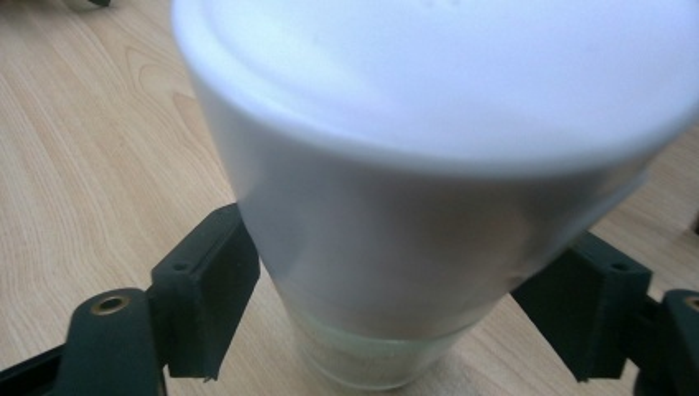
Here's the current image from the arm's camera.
Distance from the surface at x=43, y=233 to the surface at x=622, y=311? 8.2 inches
Depth check: is the surface at x=43, y=233 in front of the surface at x=269, y=302 from the camera's point of view? Yes or no? No
For this image, is the surface at x=75, y=33 less than 4 inches away from the camera? Yes or no? No
